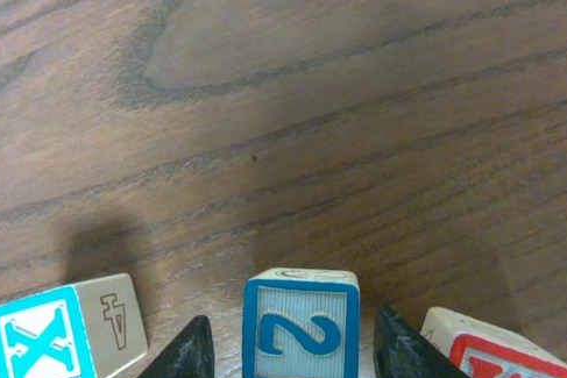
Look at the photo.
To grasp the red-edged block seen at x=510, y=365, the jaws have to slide right.
